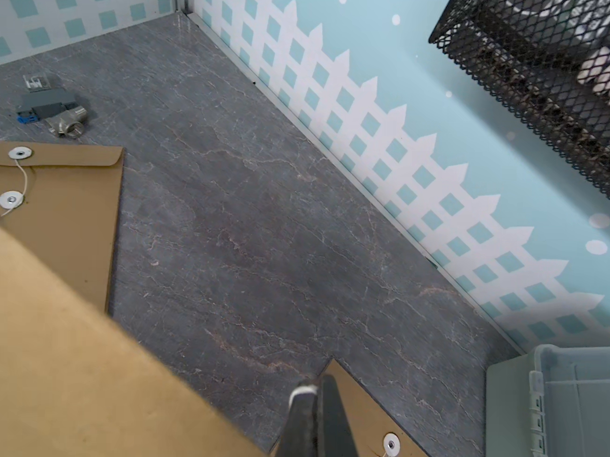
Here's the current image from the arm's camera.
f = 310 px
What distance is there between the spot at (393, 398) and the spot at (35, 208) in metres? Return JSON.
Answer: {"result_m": 0.530}
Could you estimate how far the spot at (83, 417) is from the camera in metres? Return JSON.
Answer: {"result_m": 0.080}
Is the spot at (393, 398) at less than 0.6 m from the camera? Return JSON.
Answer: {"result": true}
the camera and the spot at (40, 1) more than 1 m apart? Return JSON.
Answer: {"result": false}
